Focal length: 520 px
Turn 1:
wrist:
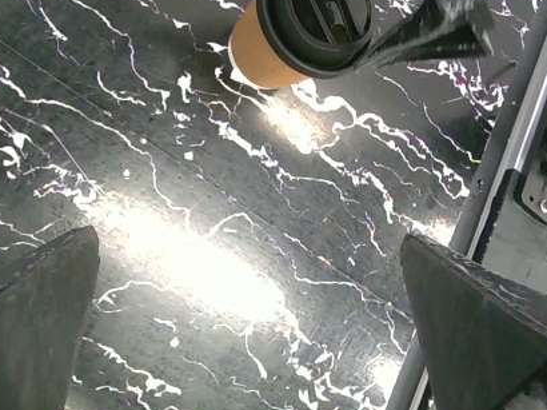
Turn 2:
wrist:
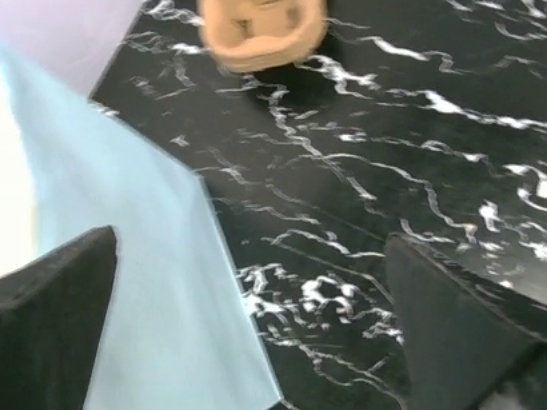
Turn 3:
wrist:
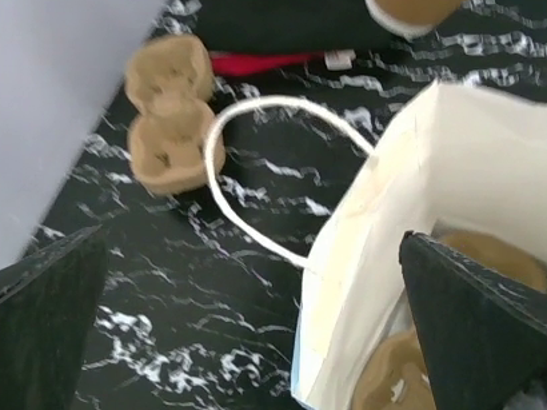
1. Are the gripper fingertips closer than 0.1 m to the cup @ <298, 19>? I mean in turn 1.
no
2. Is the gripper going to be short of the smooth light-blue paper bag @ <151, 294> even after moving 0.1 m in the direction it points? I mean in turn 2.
no
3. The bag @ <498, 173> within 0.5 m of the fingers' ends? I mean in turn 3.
yes
